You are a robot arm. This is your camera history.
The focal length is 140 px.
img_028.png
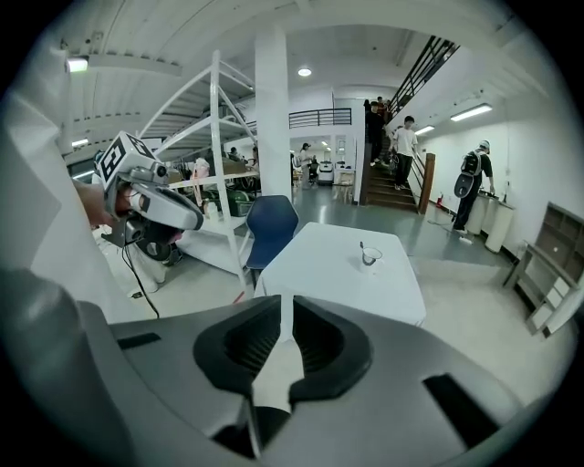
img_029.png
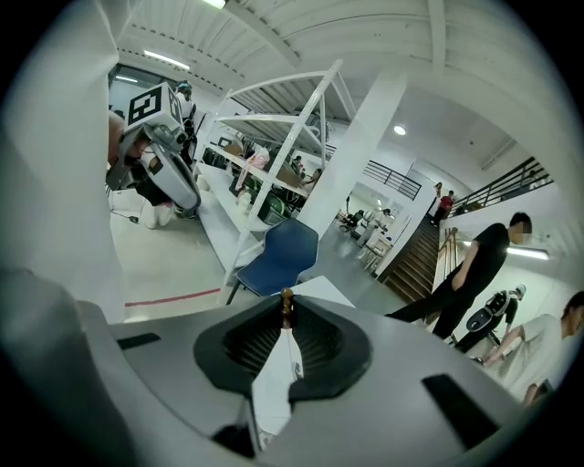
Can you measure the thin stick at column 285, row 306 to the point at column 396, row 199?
6.74 m

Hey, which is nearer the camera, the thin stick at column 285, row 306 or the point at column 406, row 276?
the thin stick at column 285, row 306

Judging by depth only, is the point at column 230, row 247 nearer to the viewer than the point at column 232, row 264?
no

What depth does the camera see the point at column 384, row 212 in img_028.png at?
2.43 m

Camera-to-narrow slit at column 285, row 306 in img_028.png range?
0.54 m

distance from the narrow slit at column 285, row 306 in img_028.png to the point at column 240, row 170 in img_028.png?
1.09 m

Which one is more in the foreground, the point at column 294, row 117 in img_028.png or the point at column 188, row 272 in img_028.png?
the point at column 188, row 272 in img_028.png

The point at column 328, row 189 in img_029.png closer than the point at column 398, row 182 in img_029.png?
yes

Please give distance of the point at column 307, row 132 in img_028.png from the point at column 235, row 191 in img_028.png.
6.01 m

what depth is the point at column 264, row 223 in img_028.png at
1.21 m

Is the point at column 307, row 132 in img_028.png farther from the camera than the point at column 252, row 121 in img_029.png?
yes

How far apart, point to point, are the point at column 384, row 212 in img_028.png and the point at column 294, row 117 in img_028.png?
6.08 m

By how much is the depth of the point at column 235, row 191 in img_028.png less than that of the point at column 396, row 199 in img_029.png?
3.66 m

